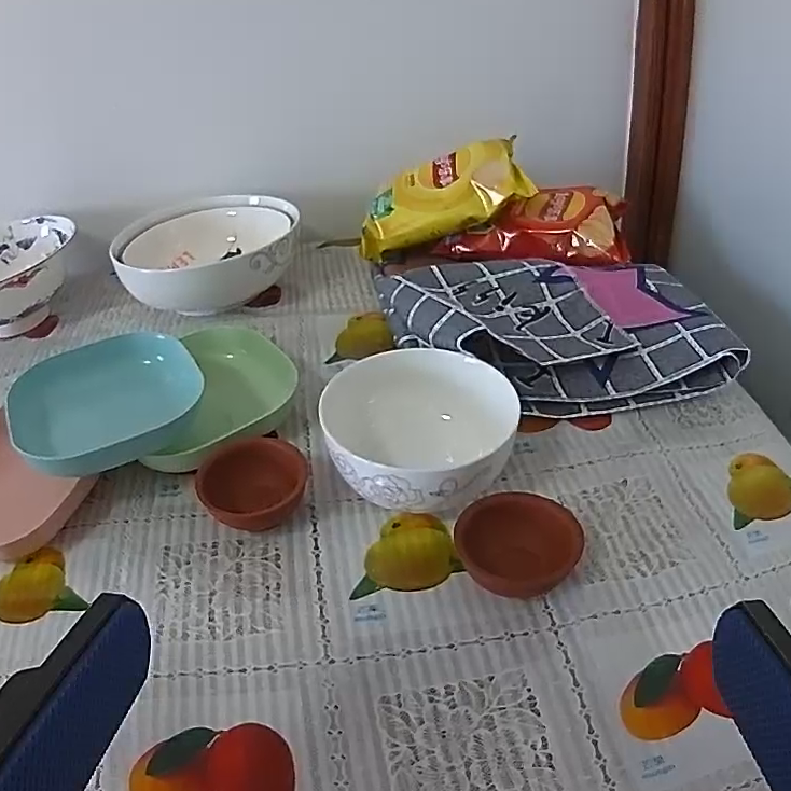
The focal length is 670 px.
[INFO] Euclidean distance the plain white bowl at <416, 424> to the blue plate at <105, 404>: 231 millimeters
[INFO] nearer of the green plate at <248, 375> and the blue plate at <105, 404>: The blue plate
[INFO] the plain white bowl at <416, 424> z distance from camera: 446 millimeters
